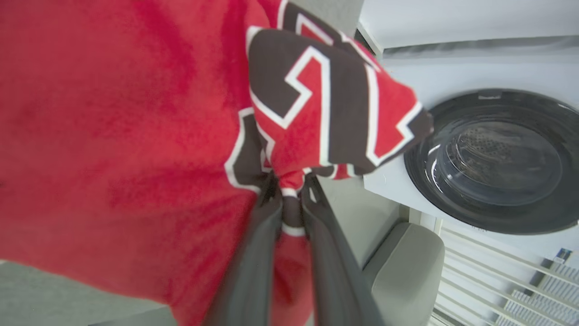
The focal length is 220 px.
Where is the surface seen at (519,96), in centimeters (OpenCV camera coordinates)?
(56.3, -15.4, 51.1)

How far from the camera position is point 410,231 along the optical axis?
1284 millimetres

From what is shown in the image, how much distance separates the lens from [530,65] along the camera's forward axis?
490mm

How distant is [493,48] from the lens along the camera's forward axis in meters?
0.550

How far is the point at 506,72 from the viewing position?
1.742 feet

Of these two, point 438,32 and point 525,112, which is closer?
point 525,112

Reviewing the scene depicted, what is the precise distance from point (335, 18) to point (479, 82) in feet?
1.930

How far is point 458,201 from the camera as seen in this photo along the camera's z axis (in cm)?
72.8

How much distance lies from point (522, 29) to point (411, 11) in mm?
282

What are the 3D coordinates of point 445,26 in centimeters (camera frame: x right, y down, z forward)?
(45.9, -39.1, 62.7)

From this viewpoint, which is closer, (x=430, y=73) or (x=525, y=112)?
(x=525, y=112)

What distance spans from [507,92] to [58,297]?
833 mm

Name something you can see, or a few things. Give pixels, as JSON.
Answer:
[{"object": "dark round door", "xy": [497, 158]}, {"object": "garment", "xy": [112, 136]}]

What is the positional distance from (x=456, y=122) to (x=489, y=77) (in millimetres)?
136

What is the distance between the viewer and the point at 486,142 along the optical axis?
1.998ft

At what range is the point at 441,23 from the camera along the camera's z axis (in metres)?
0.623

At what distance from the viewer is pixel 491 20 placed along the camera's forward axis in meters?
0.549
